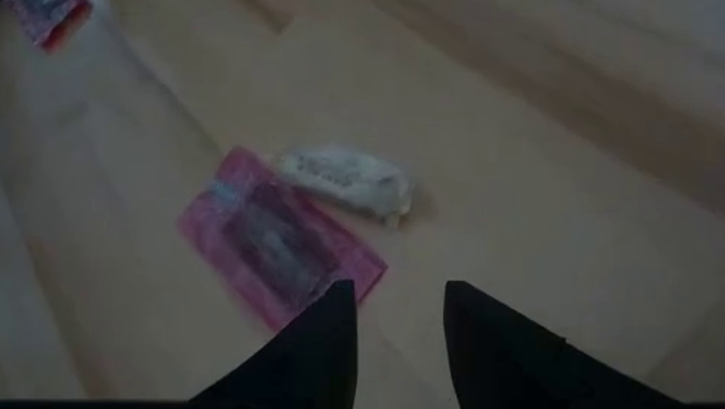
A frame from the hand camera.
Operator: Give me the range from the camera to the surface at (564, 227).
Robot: It's 18.4 cm away.
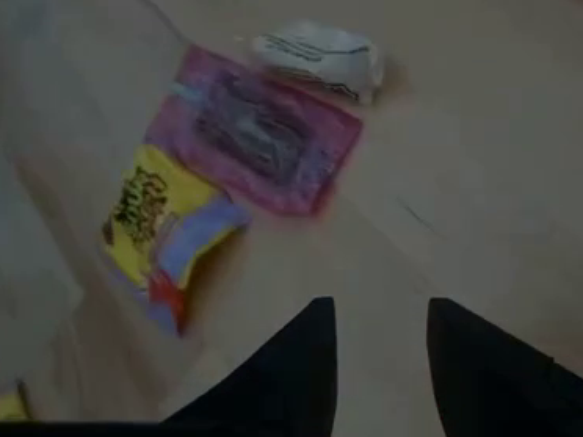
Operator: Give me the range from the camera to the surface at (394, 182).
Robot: It's 20.1 cm away.
